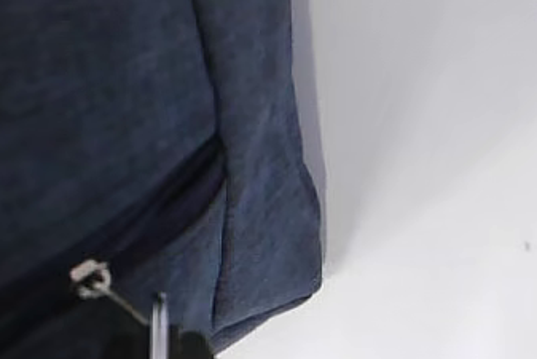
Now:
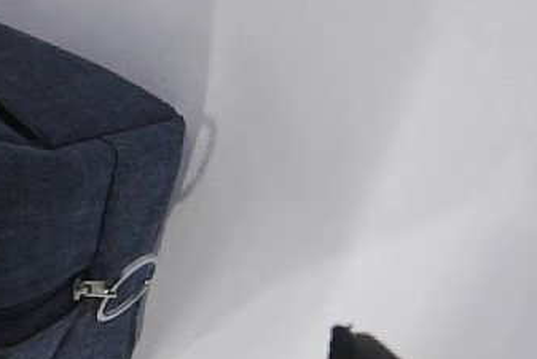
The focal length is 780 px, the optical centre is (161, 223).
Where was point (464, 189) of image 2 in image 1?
out of view
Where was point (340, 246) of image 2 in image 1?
out of view
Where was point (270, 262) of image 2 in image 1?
[437, 39]
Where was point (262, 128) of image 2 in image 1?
out of view
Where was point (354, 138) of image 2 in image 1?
out of view
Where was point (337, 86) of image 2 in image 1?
out of view
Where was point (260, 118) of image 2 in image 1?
out of view
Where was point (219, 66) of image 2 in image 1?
out of view
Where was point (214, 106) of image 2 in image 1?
out of view
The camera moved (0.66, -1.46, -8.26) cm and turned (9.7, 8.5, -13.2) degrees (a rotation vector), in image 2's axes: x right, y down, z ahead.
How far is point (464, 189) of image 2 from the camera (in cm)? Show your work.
Same point in image 1: out of view, so can't triangulate
Depth ≈ 31.5 cm
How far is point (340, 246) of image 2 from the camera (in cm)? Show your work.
Same point in image 1: out of view, so can't triangulate
Depth ≈ 32.7 cm
